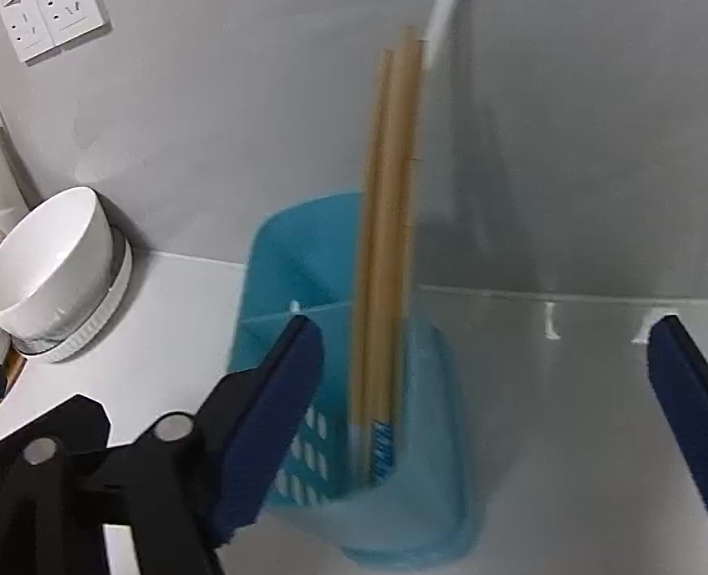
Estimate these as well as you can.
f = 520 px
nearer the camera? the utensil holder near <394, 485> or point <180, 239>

utensil holder near <394, 485>

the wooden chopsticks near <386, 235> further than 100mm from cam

Yes.

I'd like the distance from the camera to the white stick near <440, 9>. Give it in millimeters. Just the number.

198

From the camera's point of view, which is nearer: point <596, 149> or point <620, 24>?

point <620, 24>

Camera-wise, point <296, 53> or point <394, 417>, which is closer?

point <394, 417>

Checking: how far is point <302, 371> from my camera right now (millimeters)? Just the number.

110

